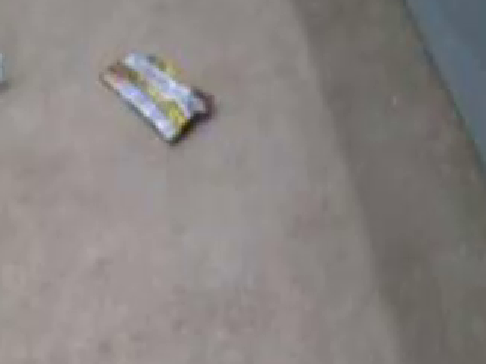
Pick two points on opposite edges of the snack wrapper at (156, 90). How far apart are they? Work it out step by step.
Real size ≈ 6.4 cm
Endpoints: (136, 112), (174, 73)
Size in the image = sqrt((174 - 136)^2 + (112 - 73)^2) = 54 px
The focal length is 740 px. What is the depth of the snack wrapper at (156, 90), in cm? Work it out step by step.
Distance = focal length * real size / size in the image = 740 * 6.4 / 54 = 87.7 cm
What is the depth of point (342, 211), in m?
0.716
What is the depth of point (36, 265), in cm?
78.8
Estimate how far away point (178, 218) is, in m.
0.775
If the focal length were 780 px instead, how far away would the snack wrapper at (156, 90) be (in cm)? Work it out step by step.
Distance = focal length * real size / size in the image = 780 * 6.4 / 54 = 92.4 cm
